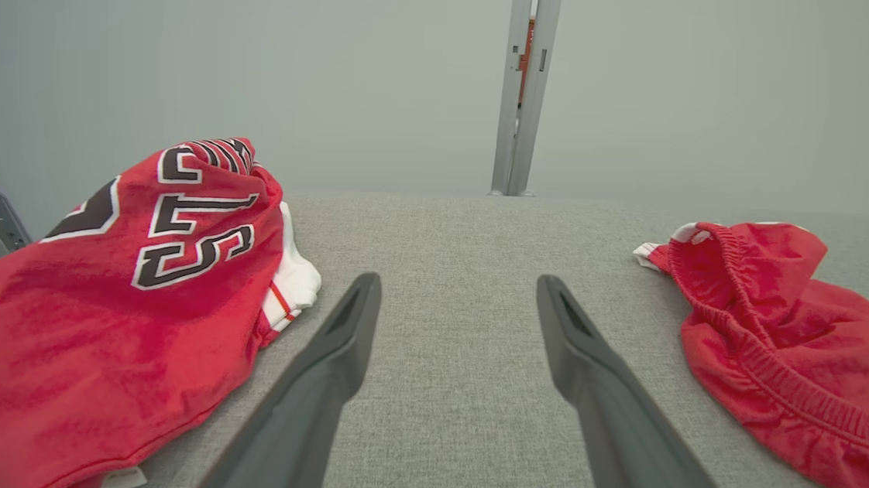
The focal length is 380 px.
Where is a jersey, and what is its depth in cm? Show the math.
Position in the image: (130, 309)
Opposite edges: (59, 222), (196, 426)
Size in pixels = √((196 − 59)² + (426 − 222)²) = 246 px
Real size ≈ 11.8 cm
Distance = focal length × real size ÷ size in pixels = 380 × 11.8 ÷ 246 = 18.2 cm
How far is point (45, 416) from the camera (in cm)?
13.9
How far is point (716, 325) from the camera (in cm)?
22.5
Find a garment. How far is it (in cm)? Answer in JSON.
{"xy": [788, 339], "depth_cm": 21.8}
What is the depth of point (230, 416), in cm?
19.1
